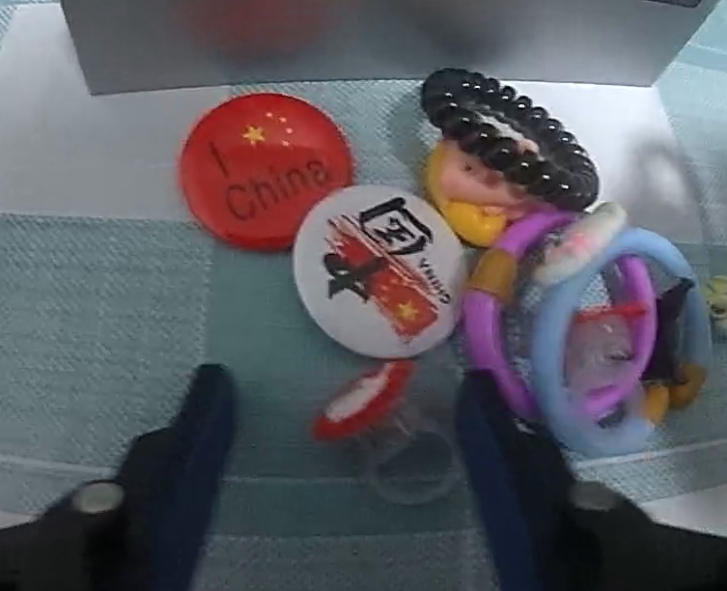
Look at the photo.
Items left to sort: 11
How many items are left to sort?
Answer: There are 11 items left to sort.
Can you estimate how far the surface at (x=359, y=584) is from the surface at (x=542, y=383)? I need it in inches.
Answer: Looks like 2.2 in.
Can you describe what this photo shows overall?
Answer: A pair of dark gripper fingers reaches toward a group of small items on a pale blue-green cloth. There are two round badges, a black coiled hair tie, some colourful rings or bands, and a clear ring-shaped item with a red and white top. A grey box-like object stands behind them.
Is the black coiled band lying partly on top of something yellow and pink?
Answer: Yes, it rests partly over a yellow and pink item.
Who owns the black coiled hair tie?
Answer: Can't tell from the photo.
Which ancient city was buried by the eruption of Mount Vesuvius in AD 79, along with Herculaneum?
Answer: Pompeii.
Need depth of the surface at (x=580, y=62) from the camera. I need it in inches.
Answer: It's about 6.3 in away.
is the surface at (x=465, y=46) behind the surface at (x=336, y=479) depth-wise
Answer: yes
